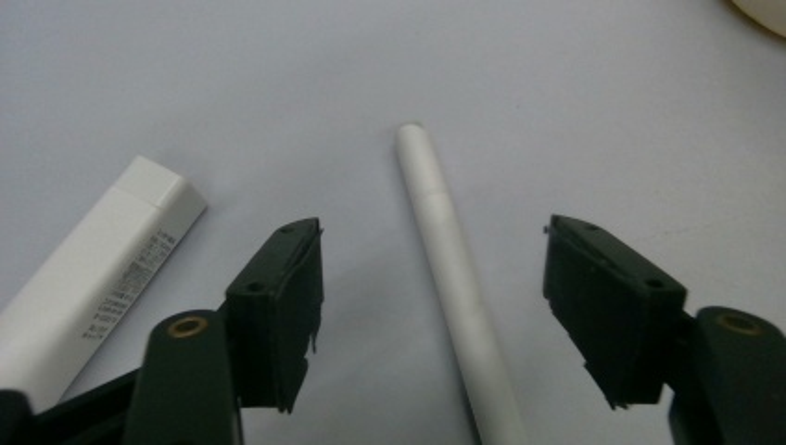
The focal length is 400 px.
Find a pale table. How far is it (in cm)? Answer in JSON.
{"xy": [557, 112], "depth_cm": 15.9}
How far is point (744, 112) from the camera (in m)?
0.16
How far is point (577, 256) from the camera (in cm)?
8.4
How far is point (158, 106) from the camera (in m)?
0.15
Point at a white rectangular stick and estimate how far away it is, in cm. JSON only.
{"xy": [88, 279], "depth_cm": 10.8}
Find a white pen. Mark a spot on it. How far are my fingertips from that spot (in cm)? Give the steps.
Where the fingertips would meet: at (427, 249), depth ≈ 11.4 cm
White pen: at (453, 286), depth ≈ 12.2 cm
Ahead = object depth − fingertip depth = 12.2 − 11.4 = 0.8 cm
Right of the fingertips ≈ 0.9 cm
Down from the fingertips ≈ 1.2 cm
Straight-line distance = √(ahead² + right² + down²) = √(0.8² + 0.9² + 1.2²) = 1.7 cm
